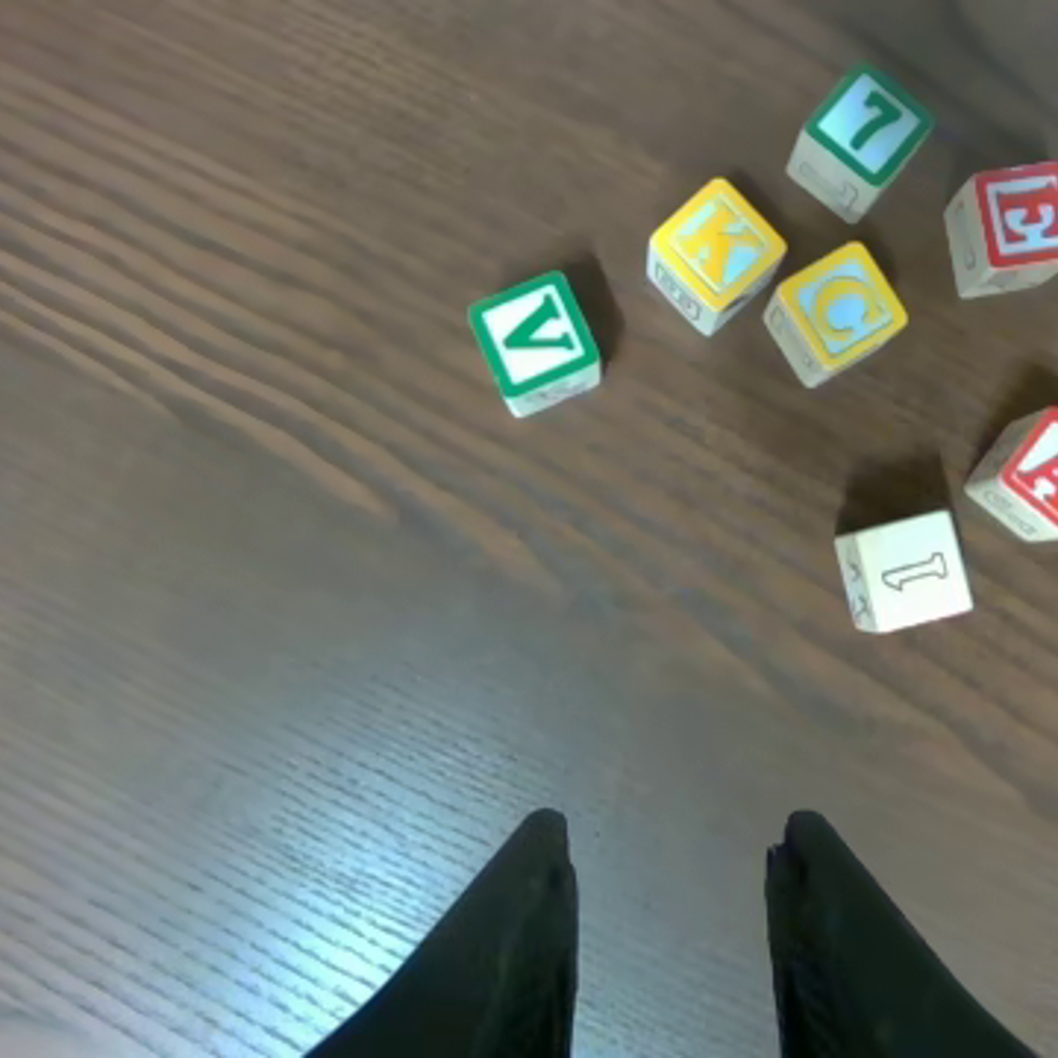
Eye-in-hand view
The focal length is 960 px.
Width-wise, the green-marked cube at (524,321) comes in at 1.2 inches.
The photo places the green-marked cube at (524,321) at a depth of 10.8 inches.
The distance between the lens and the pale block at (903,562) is 10.9 inches.
